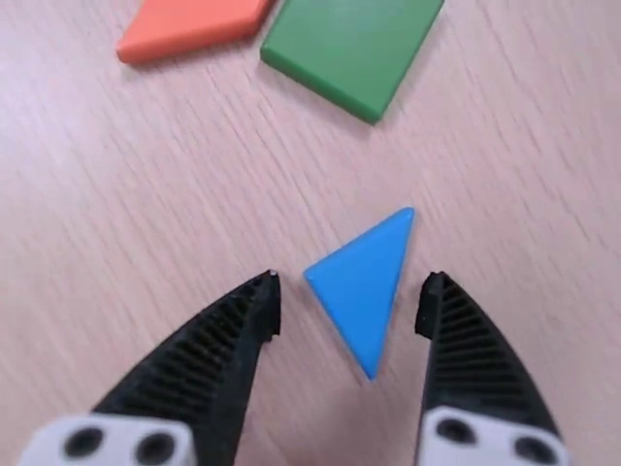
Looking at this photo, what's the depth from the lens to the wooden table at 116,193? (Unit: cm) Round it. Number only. 12
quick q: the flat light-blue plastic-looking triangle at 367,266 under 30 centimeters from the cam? Yes
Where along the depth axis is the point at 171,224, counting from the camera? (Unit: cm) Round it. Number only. 12
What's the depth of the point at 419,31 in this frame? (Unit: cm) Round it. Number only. 12
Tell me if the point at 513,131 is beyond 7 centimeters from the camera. Yes
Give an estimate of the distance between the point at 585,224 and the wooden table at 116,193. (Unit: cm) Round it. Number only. 14
